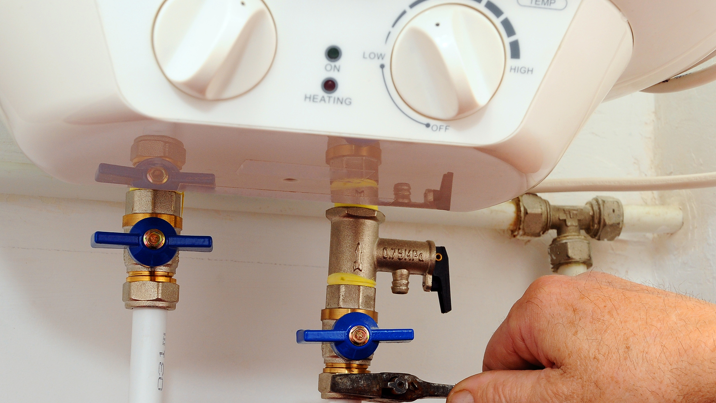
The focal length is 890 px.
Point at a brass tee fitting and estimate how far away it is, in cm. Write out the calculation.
Location: (570, 226)
Opposite edges: (517, 224), (623, 227)
Size in pixels = sqrt((623 - 517)^2 + (227 - 224)^2) = 106 px
Real size ≈ 6.7 cm
Distance = focal length * real size / size in pixels = 890 * 6.7 / 106 = 56.3 cm
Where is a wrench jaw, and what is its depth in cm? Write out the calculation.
Location: (381, 387)
Opposite edges: (318, 384), (450, 390)
Size in pixels = sqrt((450 - 318)^2 + (390 - 384)^2) = 132 px
Real size ≈ 6.1 cm
Distance = focal length * real size / size in pixels = 890 * 6.1 / 132 = 41.1 cm
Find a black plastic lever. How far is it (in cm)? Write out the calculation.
Location: (442, 280)
Opposite edges: (441, 247), (444, 311)
Size in pixels = sqrt((444 - 441)^2 + (311 - 247)^2) = 64 px
Real size ≈ 3.4 cm
Distance = focal length * real size / size in pixels = 890 * 3.4 / 64 = 47.3 cm
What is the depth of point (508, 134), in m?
0.33
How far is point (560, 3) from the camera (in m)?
0.33
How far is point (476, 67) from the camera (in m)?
0.32
